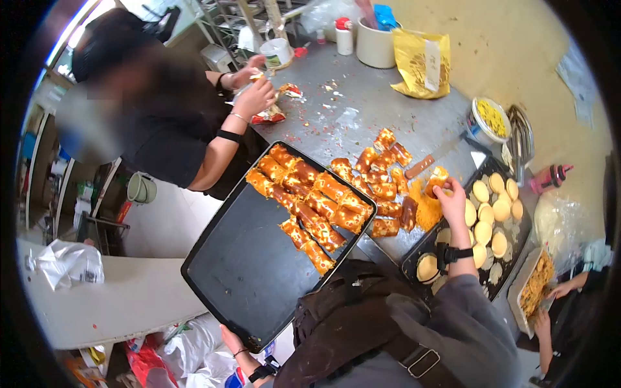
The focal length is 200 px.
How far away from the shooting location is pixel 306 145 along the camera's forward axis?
66.3 cm

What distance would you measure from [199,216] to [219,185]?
1.290m

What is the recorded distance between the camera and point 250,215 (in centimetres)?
60.4

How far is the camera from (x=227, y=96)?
582mm

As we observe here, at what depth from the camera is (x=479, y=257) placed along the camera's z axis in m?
0.472

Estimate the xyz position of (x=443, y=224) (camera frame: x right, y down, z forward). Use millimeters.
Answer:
(391, 75, 517)

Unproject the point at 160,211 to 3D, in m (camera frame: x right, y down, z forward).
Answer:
(-1.580, 0.115, 1.567)

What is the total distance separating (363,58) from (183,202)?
6.049 ft

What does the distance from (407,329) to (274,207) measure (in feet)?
1.626

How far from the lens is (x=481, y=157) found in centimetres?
55.7

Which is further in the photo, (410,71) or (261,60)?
(410,71)

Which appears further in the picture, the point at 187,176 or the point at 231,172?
the point at 231,172

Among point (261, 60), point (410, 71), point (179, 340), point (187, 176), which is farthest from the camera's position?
point (179, 340)

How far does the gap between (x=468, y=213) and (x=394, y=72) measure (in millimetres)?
640

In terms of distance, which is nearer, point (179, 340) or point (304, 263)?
point (304, 263)

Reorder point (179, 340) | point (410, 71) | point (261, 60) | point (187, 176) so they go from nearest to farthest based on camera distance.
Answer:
point (187, 176) → point (261, 60) → point (410, 71) → point (179, 340)

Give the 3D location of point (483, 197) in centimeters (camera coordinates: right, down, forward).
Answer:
(58.4, -0.9, 51.2)

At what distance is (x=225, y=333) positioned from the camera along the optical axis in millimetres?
440

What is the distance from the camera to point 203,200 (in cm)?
166.7

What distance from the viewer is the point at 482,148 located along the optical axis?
56.5cm

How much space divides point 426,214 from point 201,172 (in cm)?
63.6

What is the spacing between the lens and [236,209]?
0.612 meters

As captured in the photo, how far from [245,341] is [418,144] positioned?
869 mm
